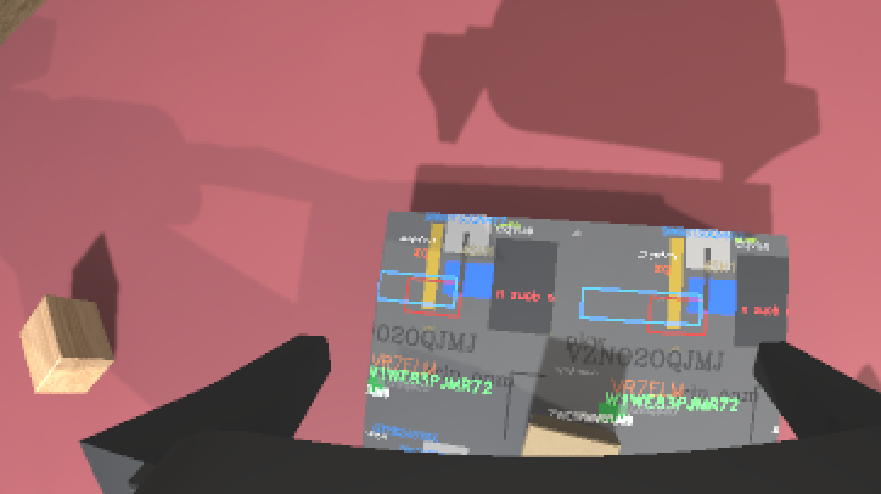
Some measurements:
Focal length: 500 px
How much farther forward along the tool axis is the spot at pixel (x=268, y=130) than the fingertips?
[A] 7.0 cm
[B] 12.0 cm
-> B
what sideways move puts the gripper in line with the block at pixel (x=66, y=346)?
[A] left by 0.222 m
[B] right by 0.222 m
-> A
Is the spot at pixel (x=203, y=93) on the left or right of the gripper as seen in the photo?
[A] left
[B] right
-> A
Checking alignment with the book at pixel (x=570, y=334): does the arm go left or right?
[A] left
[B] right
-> B
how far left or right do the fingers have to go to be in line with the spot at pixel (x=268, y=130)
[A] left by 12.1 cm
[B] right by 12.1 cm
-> A
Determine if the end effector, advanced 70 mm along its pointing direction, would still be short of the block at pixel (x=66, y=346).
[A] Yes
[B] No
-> B
